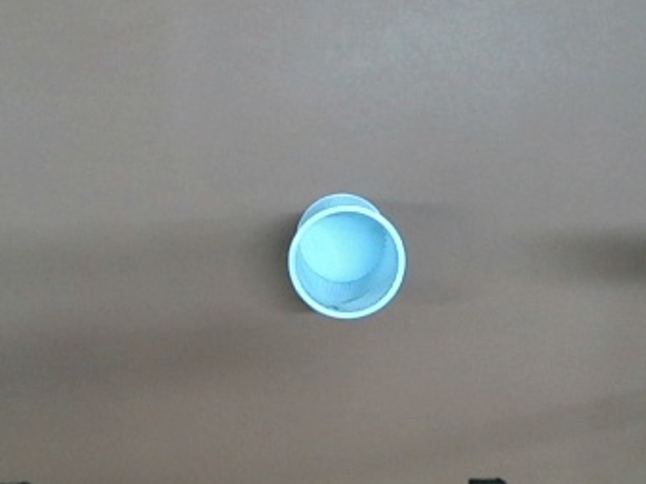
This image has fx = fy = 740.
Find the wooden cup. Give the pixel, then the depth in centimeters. not in view
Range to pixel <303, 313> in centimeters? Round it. about 68 centimeters
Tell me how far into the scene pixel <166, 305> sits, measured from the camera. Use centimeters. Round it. about 68 centimeters
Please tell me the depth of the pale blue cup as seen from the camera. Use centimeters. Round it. about 61 centimeters
